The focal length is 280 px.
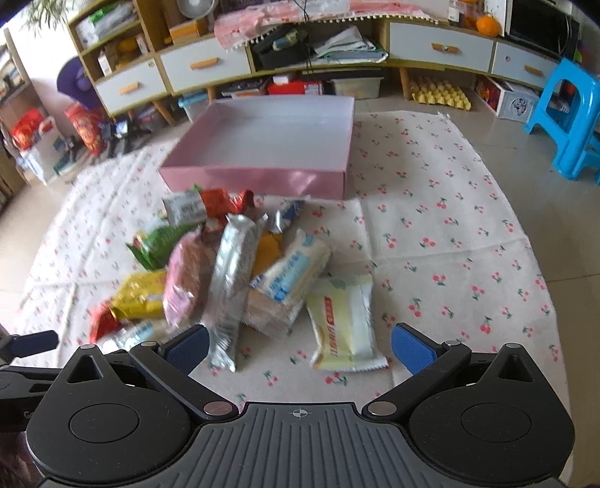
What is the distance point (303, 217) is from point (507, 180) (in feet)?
2.832

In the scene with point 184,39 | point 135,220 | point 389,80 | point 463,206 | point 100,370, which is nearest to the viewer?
point 100,370

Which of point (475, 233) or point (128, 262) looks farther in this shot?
point (128, 262)

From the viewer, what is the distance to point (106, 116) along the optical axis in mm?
1079

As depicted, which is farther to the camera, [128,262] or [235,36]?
[235,36]

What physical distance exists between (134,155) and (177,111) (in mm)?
899

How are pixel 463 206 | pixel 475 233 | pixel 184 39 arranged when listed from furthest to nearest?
pixel 184 39
pixel 463 206
pixel 475 233

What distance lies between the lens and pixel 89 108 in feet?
3.199

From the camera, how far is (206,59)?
0.862m

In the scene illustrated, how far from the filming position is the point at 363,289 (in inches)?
9.73

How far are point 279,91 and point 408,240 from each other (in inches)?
39.88

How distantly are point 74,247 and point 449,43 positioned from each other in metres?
1.330

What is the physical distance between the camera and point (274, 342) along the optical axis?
0.243 meters

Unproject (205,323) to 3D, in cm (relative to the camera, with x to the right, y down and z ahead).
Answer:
(-8.5, 5.7, 23.5)

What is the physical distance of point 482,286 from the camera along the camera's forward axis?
0.240 metres

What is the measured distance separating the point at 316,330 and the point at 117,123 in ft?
4.714

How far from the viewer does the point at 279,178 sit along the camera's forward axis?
12.42 inches

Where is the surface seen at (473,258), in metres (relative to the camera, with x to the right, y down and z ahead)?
(0.183, -0.001, 0.258)

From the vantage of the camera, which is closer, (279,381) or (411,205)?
(279,381)

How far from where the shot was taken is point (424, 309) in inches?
9.46

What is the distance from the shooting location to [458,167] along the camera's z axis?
0.326 metres

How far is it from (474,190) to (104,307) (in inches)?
17.96

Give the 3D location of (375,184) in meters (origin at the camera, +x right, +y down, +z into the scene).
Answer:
(0.093, -0.093, 0.333)
